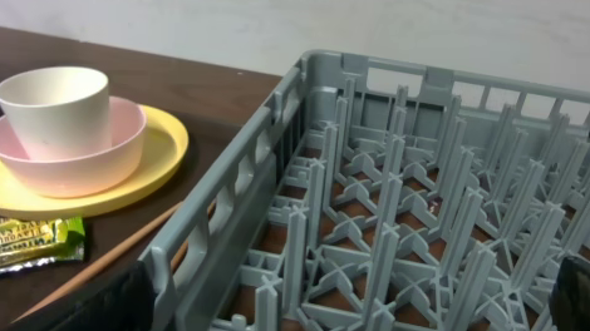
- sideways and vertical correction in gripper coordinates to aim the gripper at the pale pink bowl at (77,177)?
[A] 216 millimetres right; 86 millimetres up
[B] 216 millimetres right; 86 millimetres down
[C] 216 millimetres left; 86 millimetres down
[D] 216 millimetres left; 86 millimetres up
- C
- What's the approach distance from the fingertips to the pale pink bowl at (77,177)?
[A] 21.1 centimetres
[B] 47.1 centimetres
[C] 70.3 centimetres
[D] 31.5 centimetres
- A
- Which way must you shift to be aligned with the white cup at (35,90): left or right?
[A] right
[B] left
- B
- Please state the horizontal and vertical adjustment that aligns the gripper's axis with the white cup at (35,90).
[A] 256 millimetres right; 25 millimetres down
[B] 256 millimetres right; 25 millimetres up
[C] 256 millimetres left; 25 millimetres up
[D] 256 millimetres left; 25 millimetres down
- D
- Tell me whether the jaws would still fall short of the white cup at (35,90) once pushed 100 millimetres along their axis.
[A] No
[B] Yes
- B
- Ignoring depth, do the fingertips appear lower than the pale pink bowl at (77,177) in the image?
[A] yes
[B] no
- A
